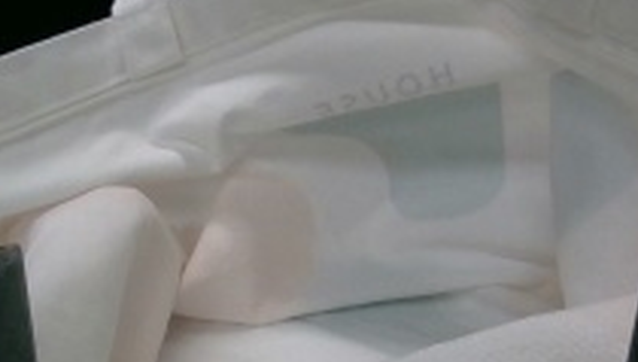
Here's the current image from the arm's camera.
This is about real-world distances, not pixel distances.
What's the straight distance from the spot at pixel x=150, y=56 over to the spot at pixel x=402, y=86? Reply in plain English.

0.100 metres or so.

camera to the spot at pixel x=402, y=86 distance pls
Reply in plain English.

0.244 metres or so.

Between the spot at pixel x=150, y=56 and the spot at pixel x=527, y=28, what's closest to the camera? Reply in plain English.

The spot at pixel x=527, y=28, it seems.

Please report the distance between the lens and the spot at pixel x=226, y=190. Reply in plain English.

I'd say 0.272 metres.

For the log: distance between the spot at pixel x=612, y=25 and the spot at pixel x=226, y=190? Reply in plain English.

roughly 0.152 metres

